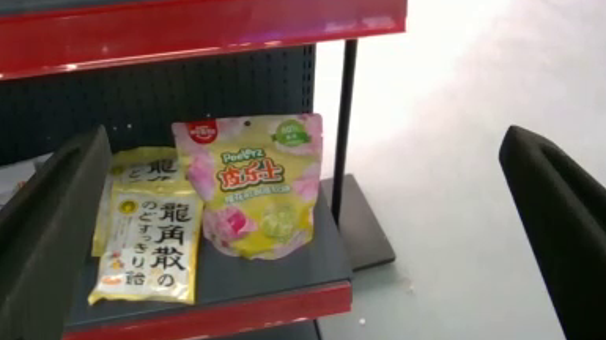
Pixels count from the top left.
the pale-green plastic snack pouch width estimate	15 centimetres
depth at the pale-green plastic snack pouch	64 centimetres
